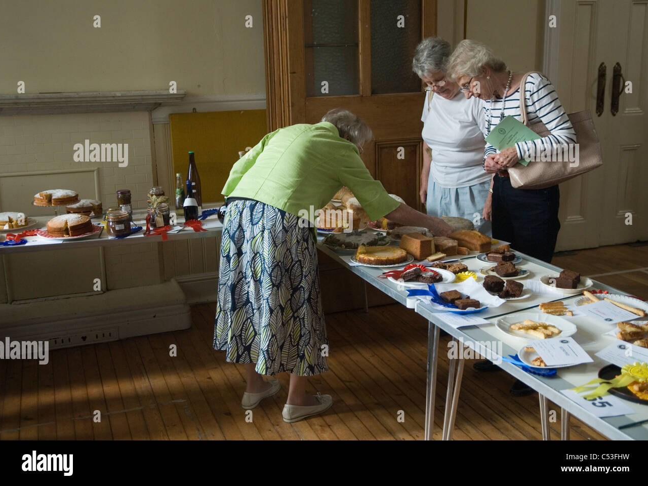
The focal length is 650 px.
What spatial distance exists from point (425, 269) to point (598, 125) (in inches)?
139

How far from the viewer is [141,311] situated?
156 inches

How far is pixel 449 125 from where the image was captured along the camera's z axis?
3.25 meters

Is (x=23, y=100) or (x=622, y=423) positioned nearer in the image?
(x=622, y=423)

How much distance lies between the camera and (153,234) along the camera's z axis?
3189 mm

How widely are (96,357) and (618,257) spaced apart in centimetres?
410

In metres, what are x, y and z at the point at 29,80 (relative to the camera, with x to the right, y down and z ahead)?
(-1.71, -0.95, 3.78)

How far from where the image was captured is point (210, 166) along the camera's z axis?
4.28 metres

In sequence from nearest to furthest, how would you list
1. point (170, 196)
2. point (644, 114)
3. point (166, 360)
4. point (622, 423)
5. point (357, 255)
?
point (622, 423) < point (357, 255) < point (166, 360) < point (170, 196) < point (644, 114)

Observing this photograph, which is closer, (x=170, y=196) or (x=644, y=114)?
(x=170, y=196)

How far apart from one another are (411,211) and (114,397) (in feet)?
5.71

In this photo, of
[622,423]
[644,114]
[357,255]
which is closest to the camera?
[622,423]

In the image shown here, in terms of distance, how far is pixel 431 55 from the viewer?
3.08m

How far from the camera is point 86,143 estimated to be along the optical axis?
3.98 metres

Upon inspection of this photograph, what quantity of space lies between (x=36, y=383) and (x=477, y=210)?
2.45m

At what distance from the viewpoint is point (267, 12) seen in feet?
13.2

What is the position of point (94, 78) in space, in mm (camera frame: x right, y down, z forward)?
(-1378, -991, 3917)

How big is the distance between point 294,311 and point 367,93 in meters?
1.77

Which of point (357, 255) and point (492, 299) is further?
point (357, 255)

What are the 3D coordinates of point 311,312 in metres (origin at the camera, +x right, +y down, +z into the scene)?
(-0.06, 0.30, 2.80)

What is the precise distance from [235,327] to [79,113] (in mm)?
1933

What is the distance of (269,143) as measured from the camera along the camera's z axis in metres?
2.79

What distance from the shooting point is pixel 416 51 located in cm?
326
